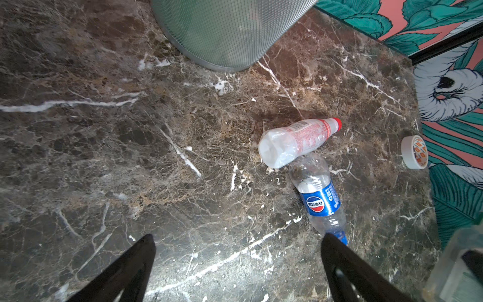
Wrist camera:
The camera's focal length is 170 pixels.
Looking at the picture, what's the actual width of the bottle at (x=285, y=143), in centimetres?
5.2 centimetres
